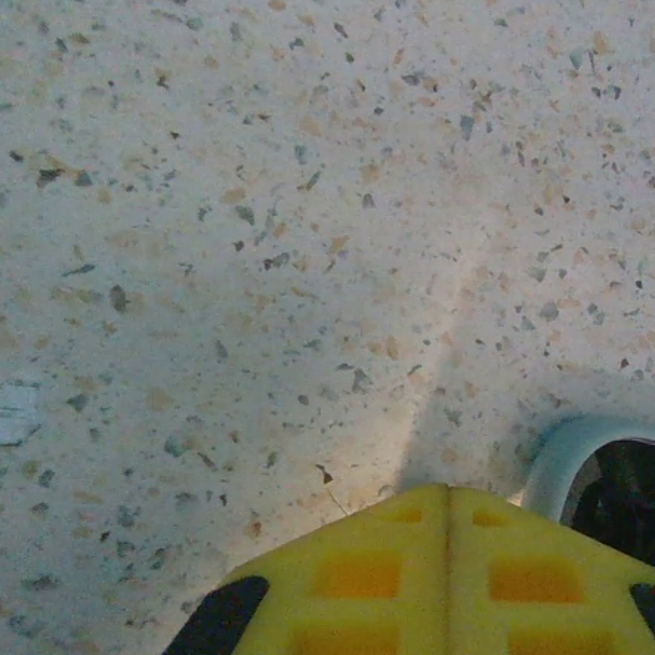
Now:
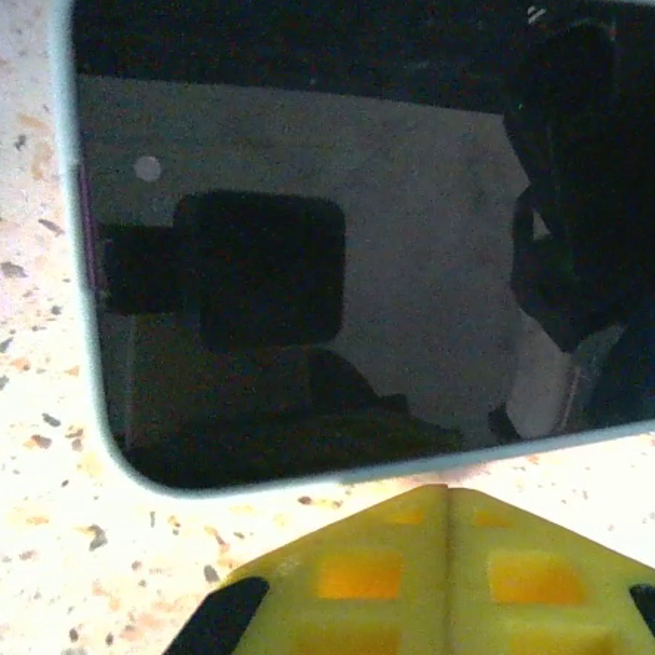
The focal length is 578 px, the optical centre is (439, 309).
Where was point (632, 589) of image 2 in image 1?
on the gripper
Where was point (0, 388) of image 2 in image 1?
out of view
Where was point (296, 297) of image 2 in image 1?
out of view
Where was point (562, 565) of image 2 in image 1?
on the gripper
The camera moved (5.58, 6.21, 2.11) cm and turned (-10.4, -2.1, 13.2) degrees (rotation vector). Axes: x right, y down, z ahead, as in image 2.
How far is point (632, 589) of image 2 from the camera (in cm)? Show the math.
Match in image 1: it moves with the camera, so can't triangulate
Depth by eye ~ 6.2 cm
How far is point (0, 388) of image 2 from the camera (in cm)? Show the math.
Match in image 1: out of view, so can't triangulate
Depth by eye ~ 7.8 cm
